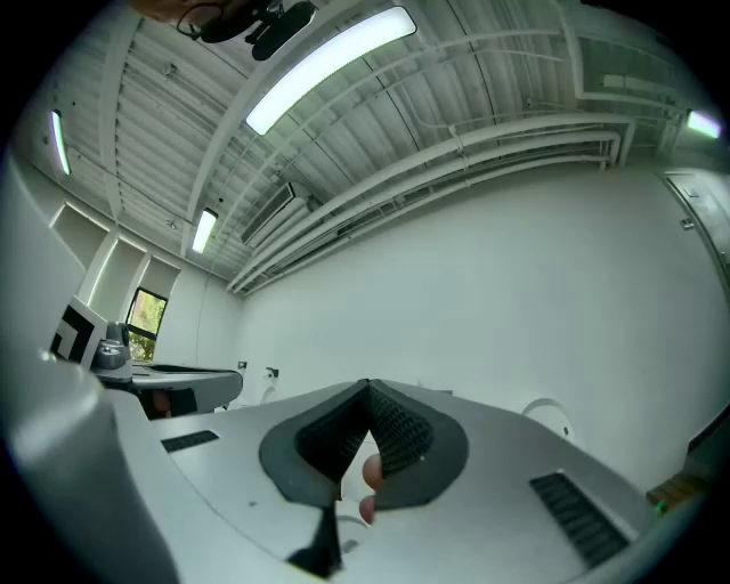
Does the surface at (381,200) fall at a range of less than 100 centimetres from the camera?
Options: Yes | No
No
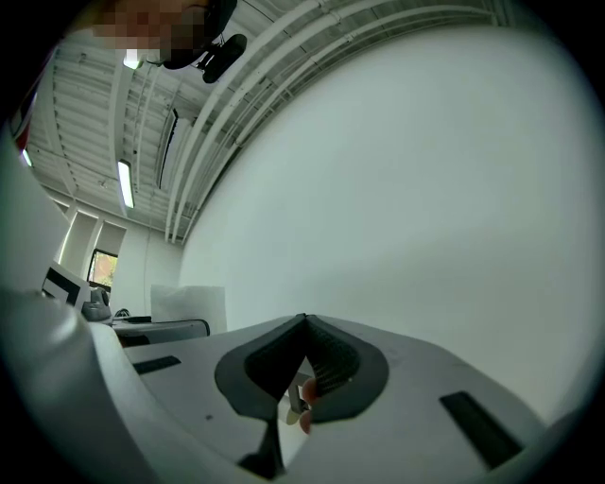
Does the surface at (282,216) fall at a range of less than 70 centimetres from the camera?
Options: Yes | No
Yes
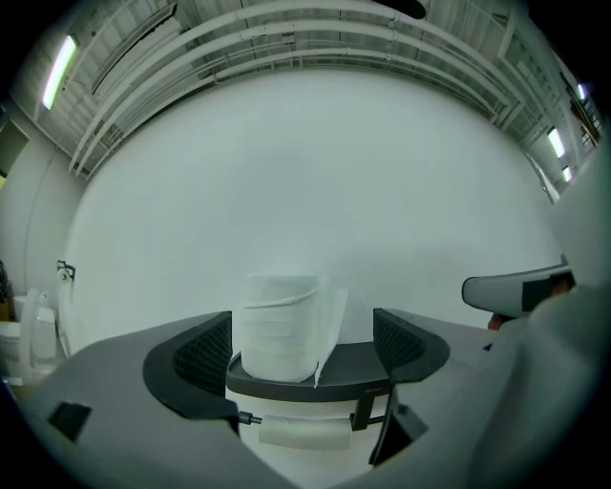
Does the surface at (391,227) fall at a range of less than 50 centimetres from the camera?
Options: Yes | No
Yes
